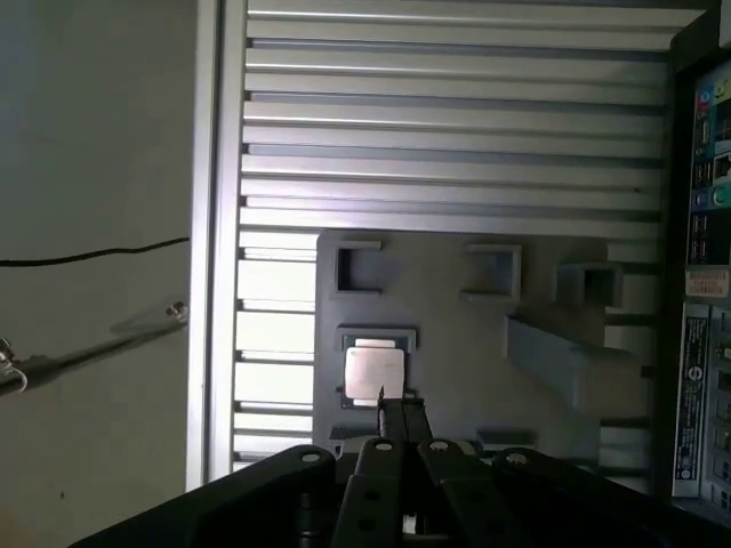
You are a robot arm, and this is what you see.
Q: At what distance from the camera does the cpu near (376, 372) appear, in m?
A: Close to 0.325 meters.
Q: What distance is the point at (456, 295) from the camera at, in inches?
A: Maybe 13.3 inches.
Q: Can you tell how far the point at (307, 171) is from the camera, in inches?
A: The depth is 13.5 inches.
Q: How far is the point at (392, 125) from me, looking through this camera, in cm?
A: The point at (392, 125) sits about 34.1 centimeters away.
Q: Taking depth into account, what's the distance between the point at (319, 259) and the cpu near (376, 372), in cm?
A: Estimated: 9.3 centimeters.
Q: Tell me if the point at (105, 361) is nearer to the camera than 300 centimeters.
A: Yes.
